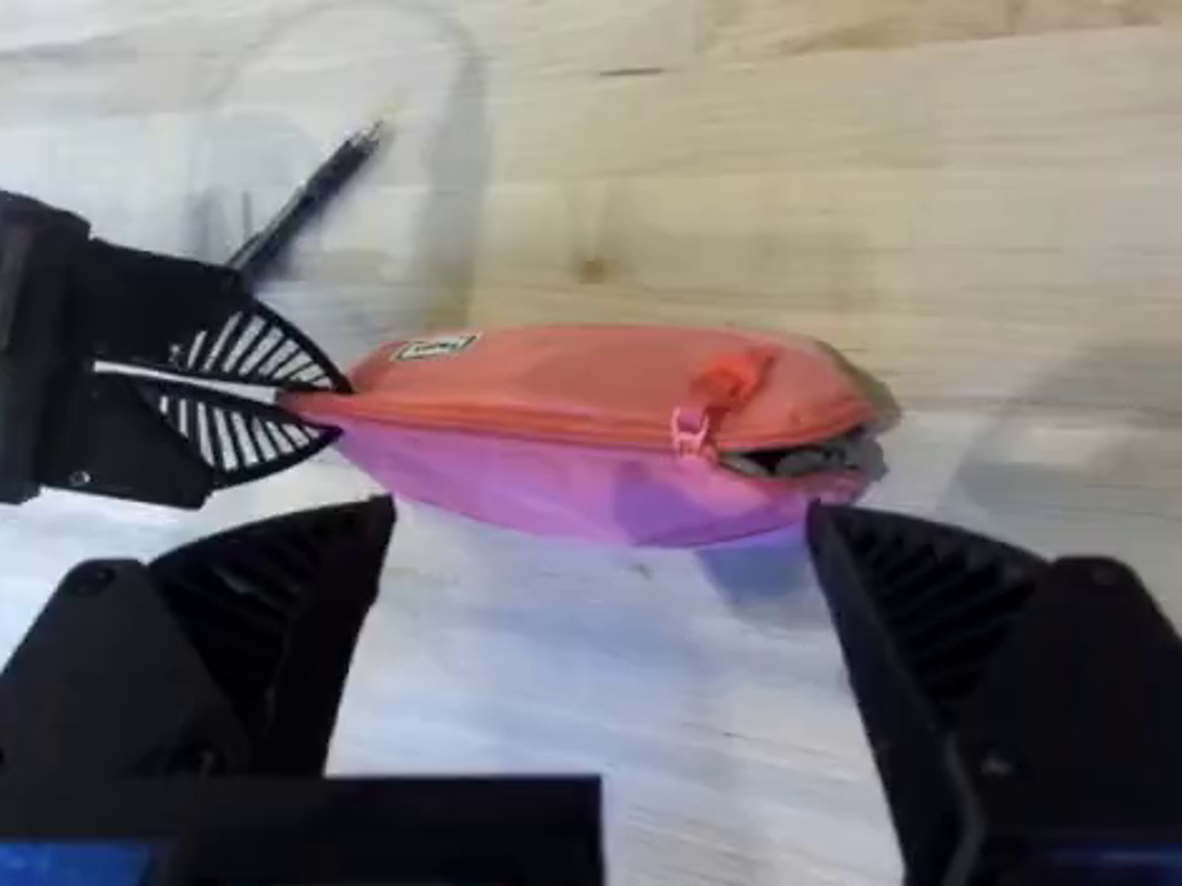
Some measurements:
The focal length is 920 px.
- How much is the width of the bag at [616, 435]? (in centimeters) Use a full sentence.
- The real width of the bag at [616, 435] is roughly 7.7 cm.
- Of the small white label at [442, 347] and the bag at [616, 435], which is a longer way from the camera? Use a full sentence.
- Of the small white label at [442, 347] and the bag at [616, 435], the one sitting further away is the small white label.
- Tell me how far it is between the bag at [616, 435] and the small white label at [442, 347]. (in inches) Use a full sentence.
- Between the bag at [616, 435] and the small white label at [442, 347], the distance is 4.2 in.
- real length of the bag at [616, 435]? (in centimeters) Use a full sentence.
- The real-world length of the bag at [616, 435] comes to approximately 19.8 cm.
